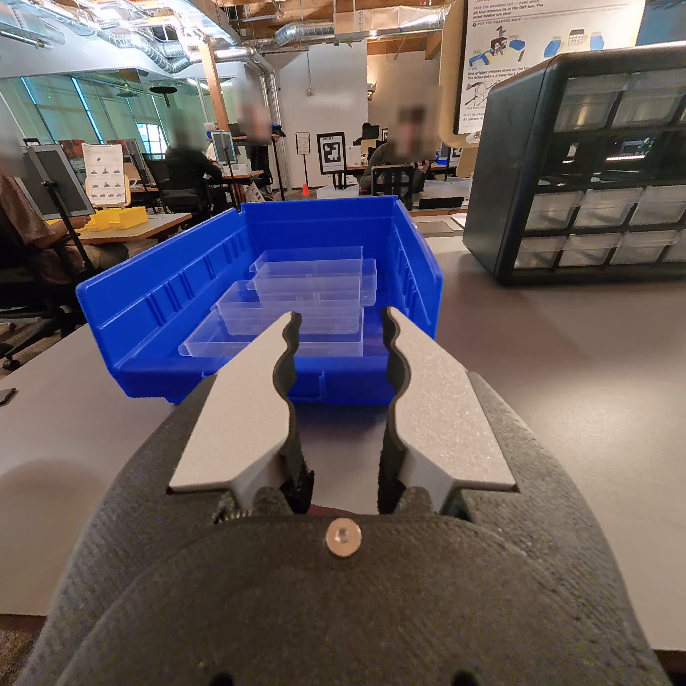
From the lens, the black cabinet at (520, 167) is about 30.3 centimetres away.
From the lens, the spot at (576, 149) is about 28.9 centimetres away.
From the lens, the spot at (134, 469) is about 6.5 centimetres away.
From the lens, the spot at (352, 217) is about 38.8 centimetres away.
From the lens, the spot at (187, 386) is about 18.9 centimetres away.
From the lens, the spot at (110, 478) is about 18.0 centimetres away.
